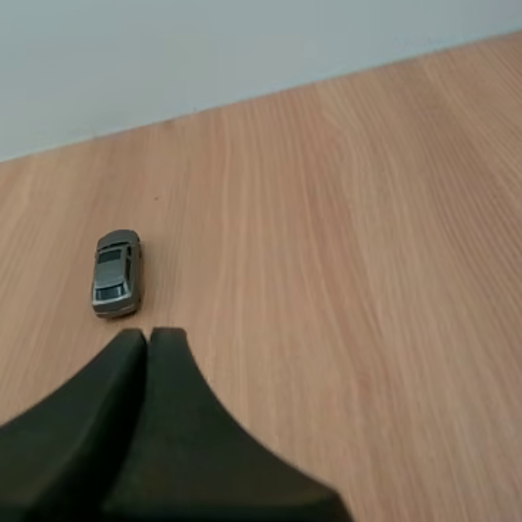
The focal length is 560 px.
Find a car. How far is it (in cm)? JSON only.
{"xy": [118, 255], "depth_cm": 32.7}
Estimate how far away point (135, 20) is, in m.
0.444
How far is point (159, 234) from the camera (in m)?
0.366
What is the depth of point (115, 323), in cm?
31.3
